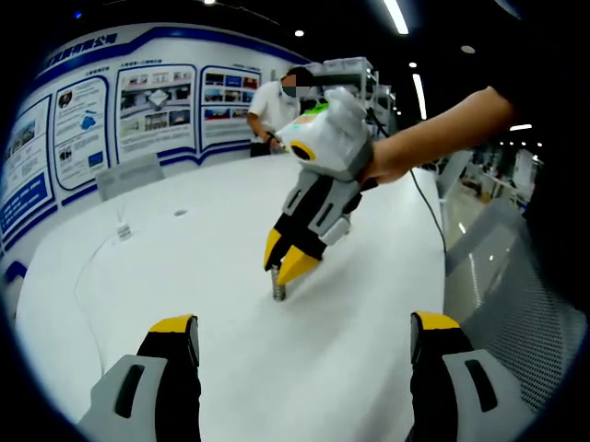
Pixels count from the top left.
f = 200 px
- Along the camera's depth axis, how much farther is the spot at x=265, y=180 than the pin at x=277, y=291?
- 515 millimetres
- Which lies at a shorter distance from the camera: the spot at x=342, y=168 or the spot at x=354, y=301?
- the spot at x=342, y=168
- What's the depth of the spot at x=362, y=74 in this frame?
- 1696 millimetres
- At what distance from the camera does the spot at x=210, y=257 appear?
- 305 millimetres
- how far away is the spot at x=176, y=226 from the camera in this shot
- 391 millimetres
